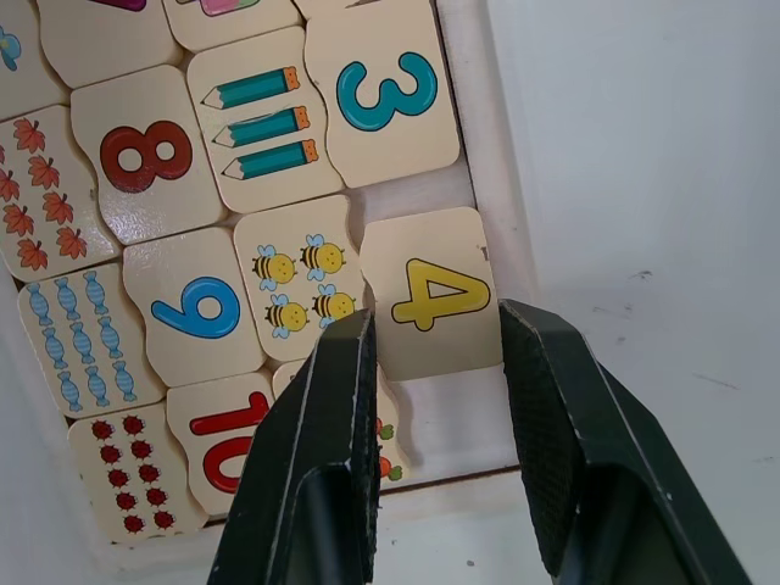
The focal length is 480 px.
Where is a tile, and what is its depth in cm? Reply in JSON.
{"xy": [137, 116], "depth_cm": 10.7}
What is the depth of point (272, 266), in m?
0.113
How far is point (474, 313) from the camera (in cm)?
10.1
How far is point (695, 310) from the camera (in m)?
0.112
